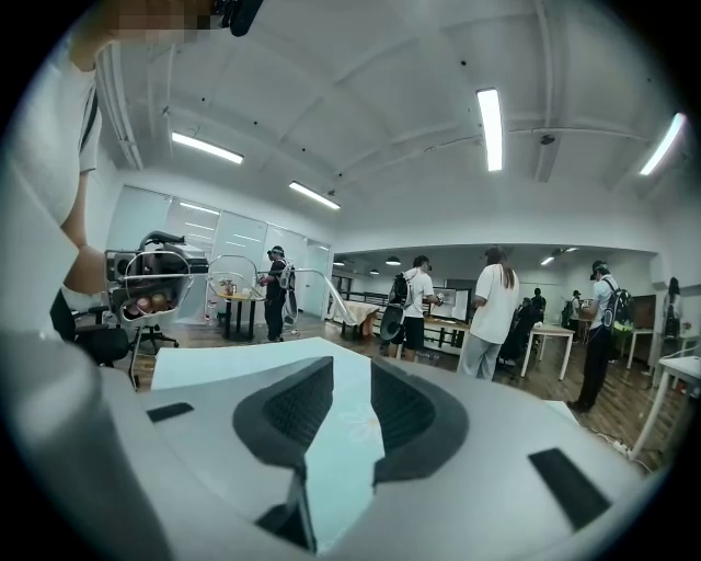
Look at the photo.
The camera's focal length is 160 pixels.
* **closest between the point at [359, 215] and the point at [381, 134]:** The point at [381, 134].
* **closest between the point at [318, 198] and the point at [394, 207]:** The point at [318, 198].
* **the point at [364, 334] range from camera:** 393 cm.
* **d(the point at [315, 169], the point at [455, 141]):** 297 cm.
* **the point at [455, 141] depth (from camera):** 150 cm.
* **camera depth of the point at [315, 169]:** 343 cm.
